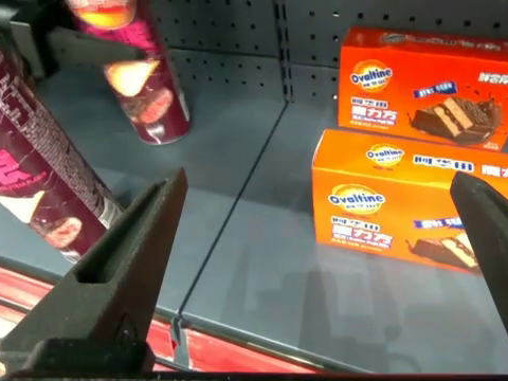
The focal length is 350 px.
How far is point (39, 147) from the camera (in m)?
0.224
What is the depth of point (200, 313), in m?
0.272
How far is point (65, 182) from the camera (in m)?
0.248
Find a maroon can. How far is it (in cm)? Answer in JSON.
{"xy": [113, 20], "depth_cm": 28.7}
